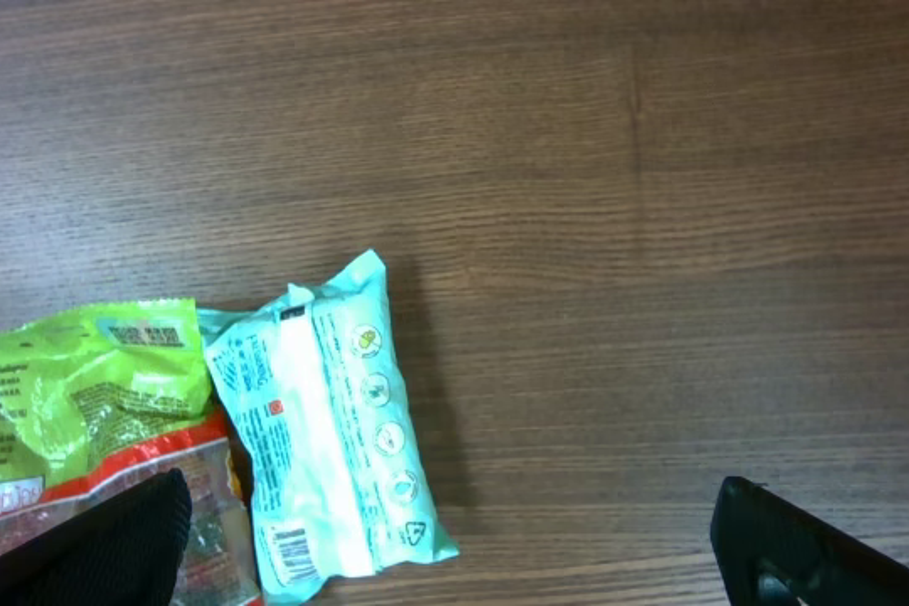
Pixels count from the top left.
Could you estimate the x, y, z coordinates of the packet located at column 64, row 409 relative to the camera? I'd like them in cm, and the axes are x right, y down, z forward.
(-16.1, 4.5, 22.5)
What translation, in cm, carries the fingertip point onto the teal pack? Express it along the camera axes: x right, y down, z forward.
(-5.7, -1.4, 11.2)
